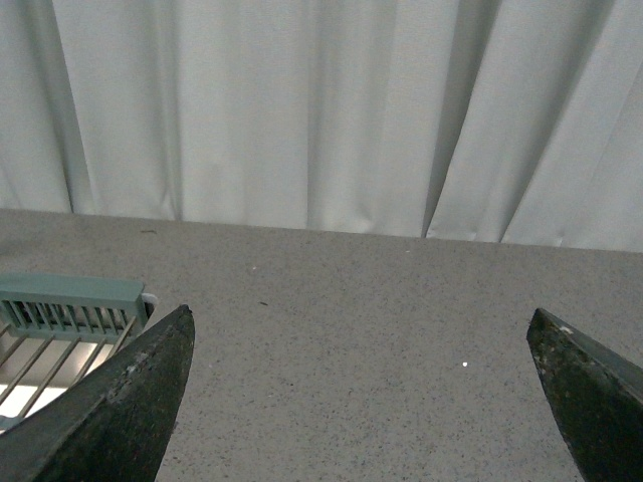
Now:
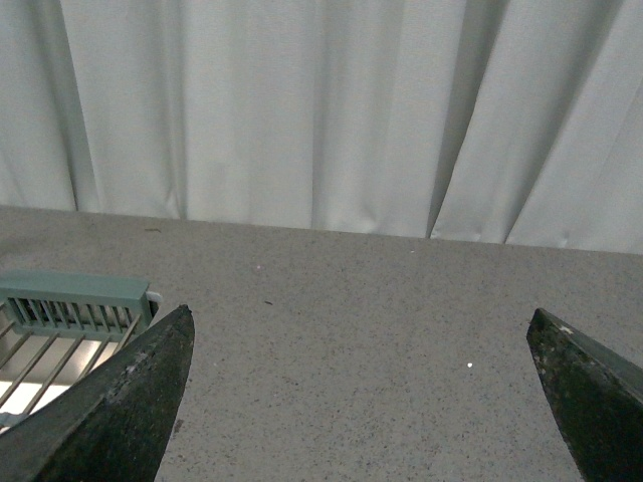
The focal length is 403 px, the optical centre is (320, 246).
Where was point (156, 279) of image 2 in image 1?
[151, 281]
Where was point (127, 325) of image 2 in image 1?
[122, 327]
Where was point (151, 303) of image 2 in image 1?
[146, 305]
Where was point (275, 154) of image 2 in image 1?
[270, 154]
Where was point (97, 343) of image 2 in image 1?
[93, 345]
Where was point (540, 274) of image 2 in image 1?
[535, 273]
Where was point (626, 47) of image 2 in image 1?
[618, 46]
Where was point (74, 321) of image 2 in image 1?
[70, 324]
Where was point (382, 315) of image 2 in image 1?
[377, 315]
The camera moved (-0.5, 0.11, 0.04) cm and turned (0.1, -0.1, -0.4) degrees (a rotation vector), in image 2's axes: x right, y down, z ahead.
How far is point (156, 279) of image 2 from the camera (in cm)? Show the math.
In image 1: (151, 281)
Lens distortion: small
Corrected for the turn = (151, 281) rotated by (-0.1, 0.1, 0.4) degrees = (152, 281)
Disparity in x = 152 - 156 = -4 px, too small to triangulate
Depth: about 52.5 cm
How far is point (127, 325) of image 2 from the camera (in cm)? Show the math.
In image 1: (122, 327)
Lens distortion: small
Corrected for the turn = (122, 327) rotated by (-0.1, 0.1, 0.4) degrees = (122, 326)
Disparity in x = 122 - 127 = -5 px, too small to triangulate
Depth: about 47.7 cm
